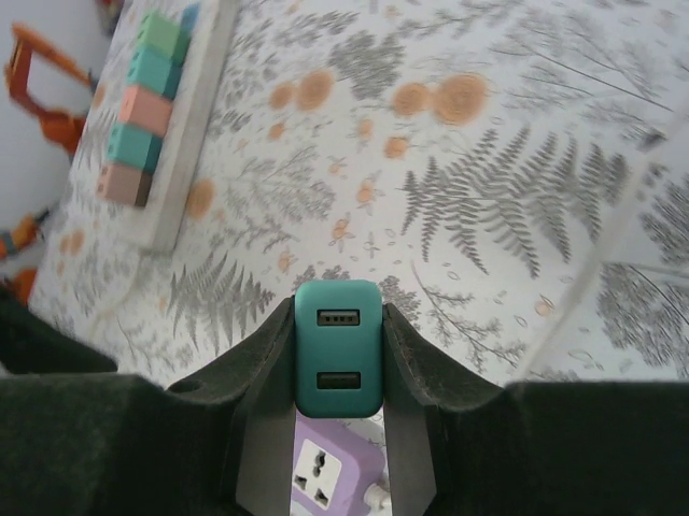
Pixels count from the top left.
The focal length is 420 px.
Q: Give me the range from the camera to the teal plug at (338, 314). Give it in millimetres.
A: 123 millimetres
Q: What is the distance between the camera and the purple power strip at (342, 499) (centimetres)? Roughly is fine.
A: 26 centimetres
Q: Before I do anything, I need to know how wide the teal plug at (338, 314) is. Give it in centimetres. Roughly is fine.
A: 2 centimetres
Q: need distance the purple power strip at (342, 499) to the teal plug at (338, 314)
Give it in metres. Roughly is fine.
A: 0.20 metres
